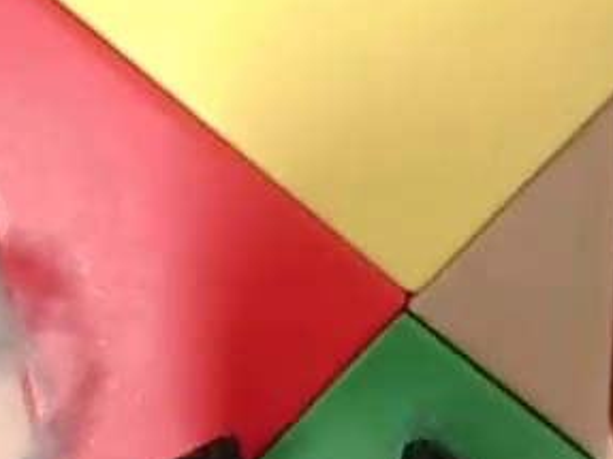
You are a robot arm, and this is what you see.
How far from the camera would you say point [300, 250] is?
~11.4 centimetres
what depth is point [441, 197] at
~11.1 centimetres
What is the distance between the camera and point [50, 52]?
~10.8 centimetres
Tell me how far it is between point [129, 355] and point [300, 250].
~2.6 centimetres
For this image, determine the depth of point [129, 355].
~11.9 centimetres
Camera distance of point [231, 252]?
~11.4 centimetres
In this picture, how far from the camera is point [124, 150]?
~11.1 centimetres
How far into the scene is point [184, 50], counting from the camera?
~10.7 centimetres
